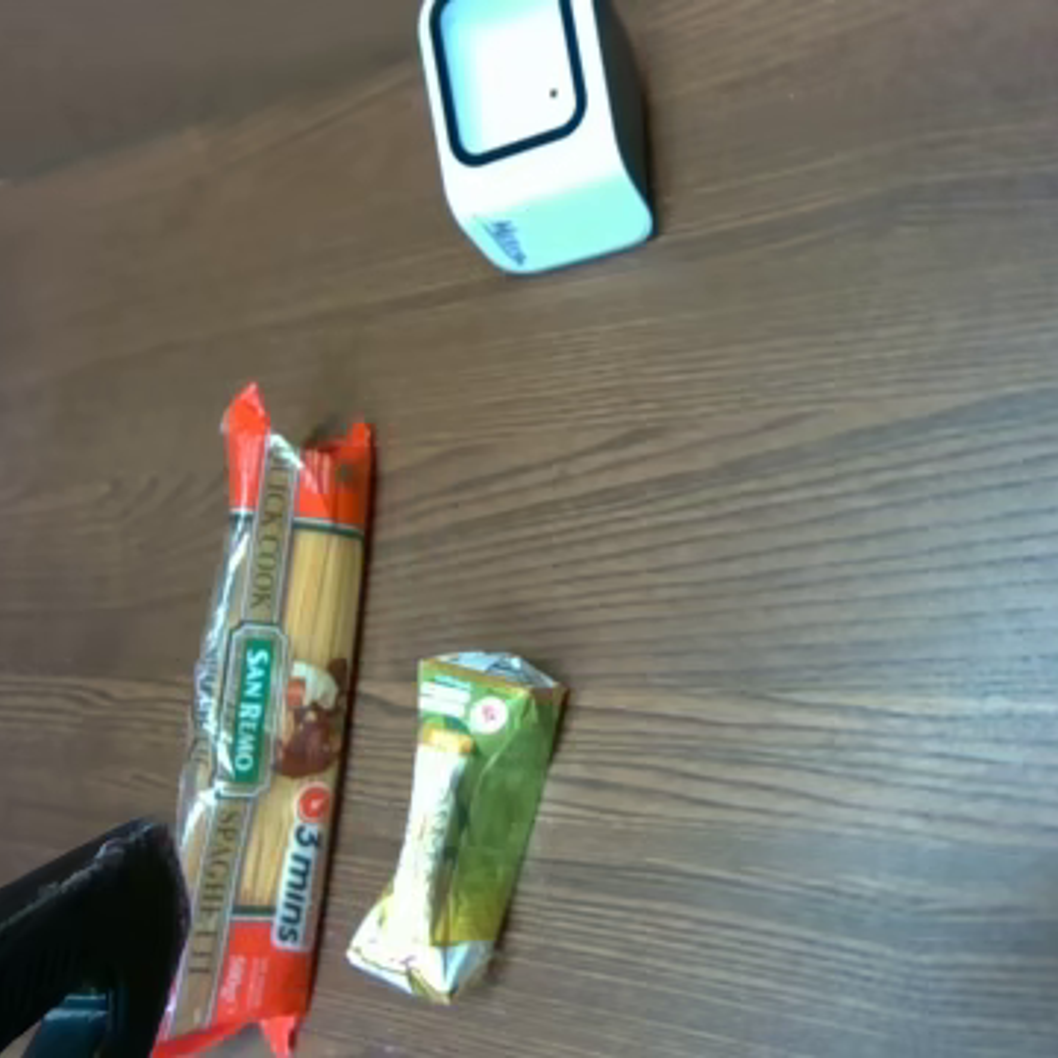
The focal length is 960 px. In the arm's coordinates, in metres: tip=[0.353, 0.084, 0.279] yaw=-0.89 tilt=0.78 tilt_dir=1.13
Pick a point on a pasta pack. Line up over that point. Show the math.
Pasta pack: at (257, 806)
Going straight down, the gripper lands at: (948, 805)
Gap right in the image ≈ -0.296 m
Gap up in the image ≈ -0.006 m
Image right, in the arm's axes = (cos(yaw), sin(yaw)) = (cos(-0.89), sin(-0.89)) = (0.629, -0.777)
Image up, in the arm's axes = (-sin(yaw), cos(yaw)) = (0.777, 0.629)
Move = gap right × image right + gap up × image up = -0.296 × (0.629, -0.777) + (-0.006) × (0.777, 0.629) = (-0.191, 0.226) m
New position = tip + move = (0.353, 0.084) + (-0.191, 0.226) = (0.162, 0.310) m
Length of the move = √((-0.191)² + 0.226²) = 0.296 m
Already lined up (within 0.02 m)? 0.296 ≥ 0.02, so no
